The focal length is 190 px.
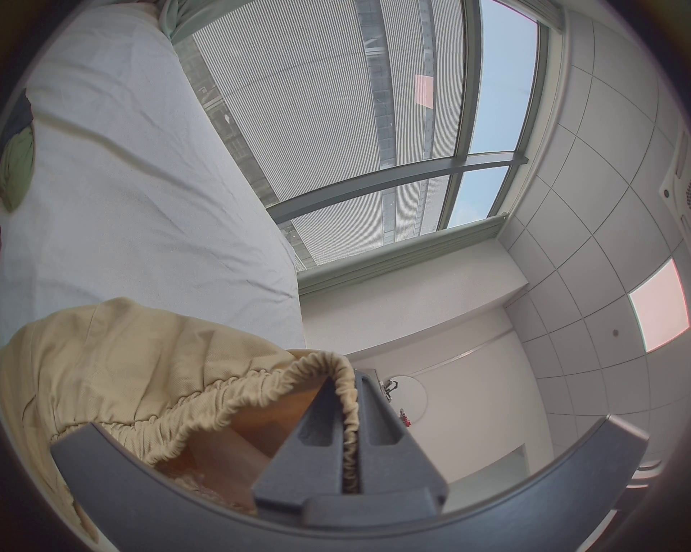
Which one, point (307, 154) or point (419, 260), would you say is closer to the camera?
point (307, 154)

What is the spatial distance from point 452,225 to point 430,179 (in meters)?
0.829

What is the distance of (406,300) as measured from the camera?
200.0cm

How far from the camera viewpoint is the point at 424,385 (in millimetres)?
2144

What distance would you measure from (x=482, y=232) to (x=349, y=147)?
1963mm

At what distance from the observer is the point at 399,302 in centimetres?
200.4

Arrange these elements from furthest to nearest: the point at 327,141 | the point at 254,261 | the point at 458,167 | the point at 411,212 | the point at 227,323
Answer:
the point at 411,212 > the point at 458,167 > the point at 327,141 > the point at 254,261 > the point at 227,323

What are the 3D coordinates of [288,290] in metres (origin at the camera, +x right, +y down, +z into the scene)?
(-0.371, 0.100, 1.213)

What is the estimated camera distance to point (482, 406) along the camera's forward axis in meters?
1.839

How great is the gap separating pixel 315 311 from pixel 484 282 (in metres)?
2.072

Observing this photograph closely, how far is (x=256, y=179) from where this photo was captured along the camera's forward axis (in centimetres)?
114.4

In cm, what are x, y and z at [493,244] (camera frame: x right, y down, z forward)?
(206.9, -44.1, 214.3)

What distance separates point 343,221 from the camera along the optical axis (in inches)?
61.80

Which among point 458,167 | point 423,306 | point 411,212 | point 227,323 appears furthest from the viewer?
point 423,306

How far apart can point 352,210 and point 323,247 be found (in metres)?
0.465

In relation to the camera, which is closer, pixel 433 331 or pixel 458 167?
pixel 458 167

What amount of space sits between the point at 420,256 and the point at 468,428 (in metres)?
2.421

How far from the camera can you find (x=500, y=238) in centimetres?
212.4

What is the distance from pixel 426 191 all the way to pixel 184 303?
5.972 ft

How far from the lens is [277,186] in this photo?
1245 mm

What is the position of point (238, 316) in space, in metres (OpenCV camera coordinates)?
(-0.378, 0.144, 0.602)

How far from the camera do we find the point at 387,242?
1953mm

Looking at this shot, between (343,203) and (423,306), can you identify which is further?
(423,306)
